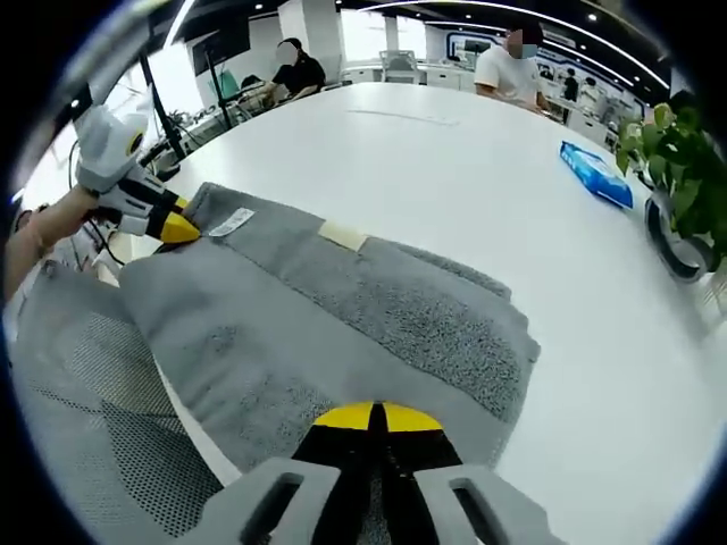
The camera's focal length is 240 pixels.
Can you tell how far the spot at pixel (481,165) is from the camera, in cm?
About 26.9 centimeters.
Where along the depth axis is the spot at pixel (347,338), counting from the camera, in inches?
Its depth is about 5.5 inches.
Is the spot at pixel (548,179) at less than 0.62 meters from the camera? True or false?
True.
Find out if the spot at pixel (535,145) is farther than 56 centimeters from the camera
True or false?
False.
